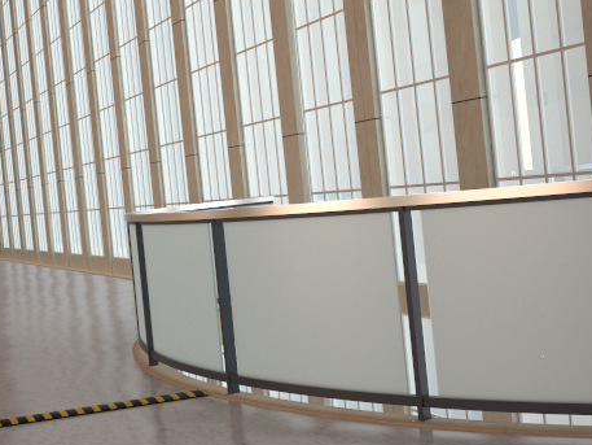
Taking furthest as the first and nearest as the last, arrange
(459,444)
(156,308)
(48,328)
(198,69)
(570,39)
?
(198,69)
(48,328)
(570,39)
(156,308)
(459,444)

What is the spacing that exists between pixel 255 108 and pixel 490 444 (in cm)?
1825

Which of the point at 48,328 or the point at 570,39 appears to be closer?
the point at 570,39

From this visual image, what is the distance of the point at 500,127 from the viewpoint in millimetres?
17392

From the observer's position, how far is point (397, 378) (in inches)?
364

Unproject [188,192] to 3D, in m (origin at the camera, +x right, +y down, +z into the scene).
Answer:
(-2.85, -0.79, 30.39)

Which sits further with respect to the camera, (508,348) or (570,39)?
(570,39)

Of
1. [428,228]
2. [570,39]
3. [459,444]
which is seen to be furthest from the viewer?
[570,39]

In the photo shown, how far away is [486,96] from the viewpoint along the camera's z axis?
17.6 m

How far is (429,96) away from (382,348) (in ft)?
34.0

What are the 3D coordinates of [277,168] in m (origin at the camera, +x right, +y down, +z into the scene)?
(-0.40, -1.18, 25.03)

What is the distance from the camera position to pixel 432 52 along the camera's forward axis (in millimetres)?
18834

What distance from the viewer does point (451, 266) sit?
8849 millimetres

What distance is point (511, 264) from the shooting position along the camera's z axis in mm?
8584

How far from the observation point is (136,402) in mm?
10779

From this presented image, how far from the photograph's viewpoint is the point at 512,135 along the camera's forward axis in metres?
17.1

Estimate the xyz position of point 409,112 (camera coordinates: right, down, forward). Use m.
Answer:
(1.91, -1.87, 19.73)

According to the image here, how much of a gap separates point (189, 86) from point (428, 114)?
458 inches

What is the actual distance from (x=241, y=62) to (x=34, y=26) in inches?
923

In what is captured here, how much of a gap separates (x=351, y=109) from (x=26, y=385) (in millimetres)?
10729

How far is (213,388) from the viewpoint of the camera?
11260 mm

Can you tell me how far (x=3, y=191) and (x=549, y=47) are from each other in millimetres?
46355

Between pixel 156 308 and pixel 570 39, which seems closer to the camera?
pixel 156 308
